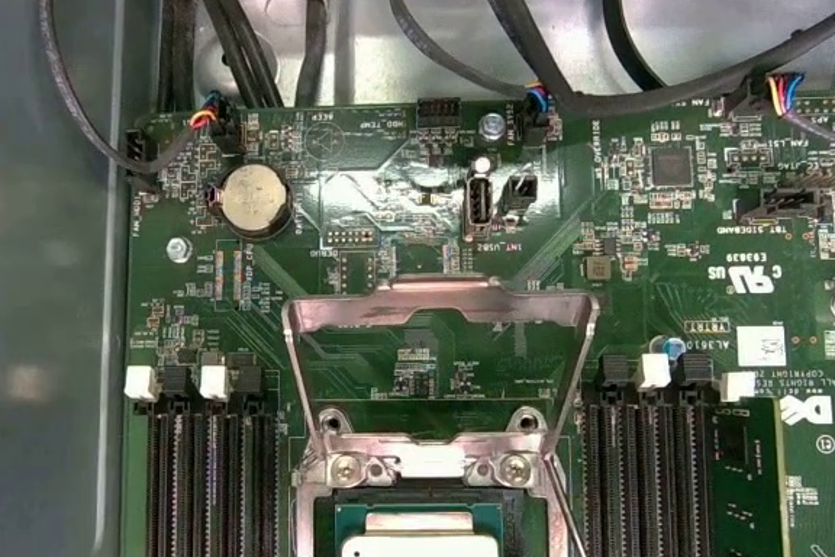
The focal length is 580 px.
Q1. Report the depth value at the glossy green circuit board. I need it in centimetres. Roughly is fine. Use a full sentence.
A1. The distance from the camera to the glossy green circuit board is 17 centimetres.

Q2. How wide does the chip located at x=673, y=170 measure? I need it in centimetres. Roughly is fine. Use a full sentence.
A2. The physical width of the chip located at x=673, y=170 comes out to 1 centimetre.

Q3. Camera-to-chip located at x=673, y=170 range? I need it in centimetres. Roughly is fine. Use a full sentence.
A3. The distance between the lens and the chip located at x=673, y=170 is 17 centimetres.

